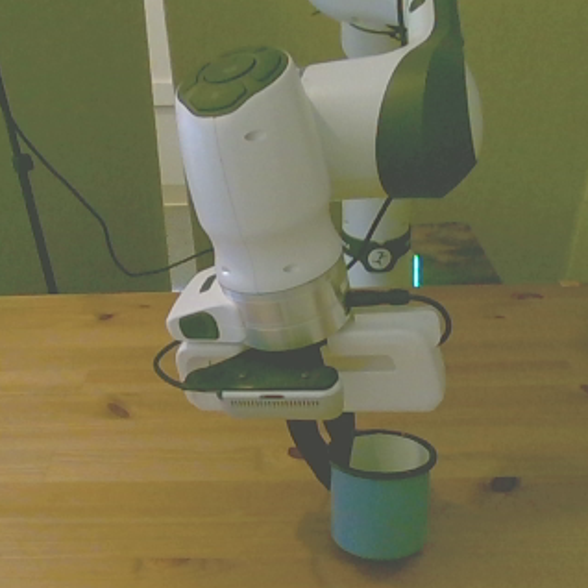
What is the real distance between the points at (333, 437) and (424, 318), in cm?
13.3
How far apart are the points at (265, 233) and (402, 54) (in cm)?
15.5
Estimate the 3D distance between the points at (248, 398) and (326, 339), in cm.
9.1
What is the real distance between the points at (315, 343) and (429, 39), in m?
0.216
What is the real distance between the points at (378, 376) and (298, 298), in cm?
9.0
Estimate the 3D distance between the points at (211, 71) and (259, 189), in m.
0.076
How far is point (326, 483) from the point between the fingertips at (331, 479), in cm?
1.3
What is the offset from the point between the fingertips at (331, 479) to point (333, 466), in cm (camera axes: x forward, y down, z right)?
-2.6, -1.5, -0.1
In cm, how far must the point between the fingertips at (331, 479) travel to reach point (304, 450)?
4.8
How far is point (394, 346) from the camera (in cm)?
49.2
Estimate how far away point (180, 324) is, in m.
0.515
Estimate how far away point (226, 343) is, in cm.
51.9
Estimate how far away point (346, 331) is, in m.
0.497
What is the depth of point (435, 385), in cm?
50.5
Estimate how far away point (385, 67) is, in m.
0.468
